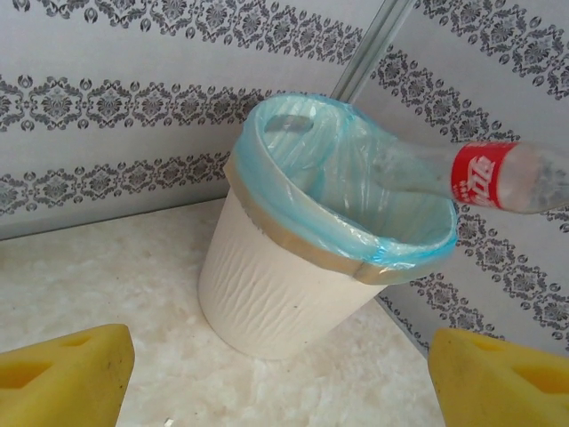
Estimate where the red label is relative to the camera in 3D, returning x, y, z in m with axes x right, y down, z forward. (0.183, -0.051, 0.316)
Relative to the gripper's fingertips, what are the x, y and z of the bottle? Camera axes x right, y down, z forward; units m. (0.194, -0.067, 0.194)
